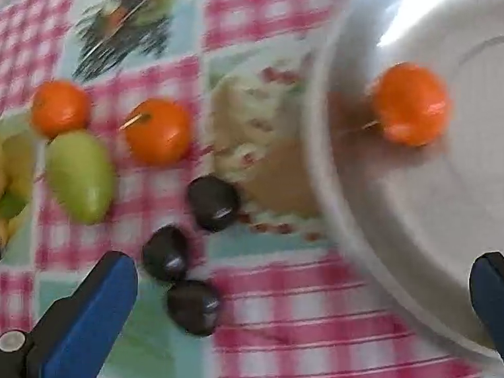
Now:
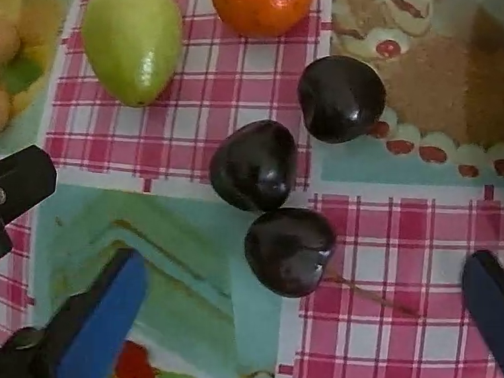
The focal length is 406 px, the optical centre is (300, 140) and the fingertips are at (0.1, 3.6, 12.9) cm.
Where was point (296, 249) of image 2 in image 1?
[197, 305]
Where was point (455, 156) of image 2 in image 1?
[304, 228]
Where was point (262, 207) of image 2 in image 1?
[174, 280]
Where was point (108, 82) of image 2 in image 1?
[70, 210]
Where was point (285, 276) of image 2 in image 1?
[191, 324]
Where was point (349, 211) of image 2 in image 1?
[233, 277]
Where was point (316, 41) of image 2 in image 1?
[198, 163]
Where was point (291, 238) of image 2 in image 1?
[193, 299]
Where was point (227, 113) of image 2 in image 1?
[148, 221]
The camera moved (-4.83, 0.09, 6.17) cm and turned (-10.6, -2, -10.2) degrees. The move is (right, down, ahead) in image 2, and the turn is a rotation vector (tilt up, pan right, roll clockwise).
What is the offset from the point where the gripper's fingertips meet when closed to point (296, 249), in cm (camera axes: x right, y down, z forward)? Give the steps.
Match in image 1: (197, 305)
Lens distortion: too large to triangulate
Depth ~ 11.1 cm
Right of the camera = (x - centre x) * depth / focal length = (296 - 300) * 11.1 / 406 = -0.1 cm
Down from the camera = (y - centre y) * depth / focal length = (249 - 140) * 11.1 / 406 = 3.0 cm
Offset = (right, down, depth) - fingertips = (-0.1, 3.0, 11.1) - (0.1, 3.6, 12.9) = (-0.2, -0.6, -1.8) cm
Would closing now pinch that exact spot? maybe
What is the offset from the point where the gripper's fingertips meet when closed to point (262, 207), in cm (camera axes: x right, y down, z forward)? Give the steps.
Match in image 1: (174, 280)
Lens distortion: too large to triangulate
Depth ~ 11.8 cm
Right of the camera = (x - centre x) * depth / focal length = (262 - 300) * 11.8 / 406 = -1.1 cm
Down from the camera = (y - centre y) * depth / focal length = (207 - 140) * 11.8 / 406 = 1.9 cm
Offset = (right, down, depth) - fingertips = (-1.1, 1.9, 11.8) - (0.1, 3.6, 12.9) = (-1.2, -1.7, -1.1) cm
Would closing now pinch that exact spot? no
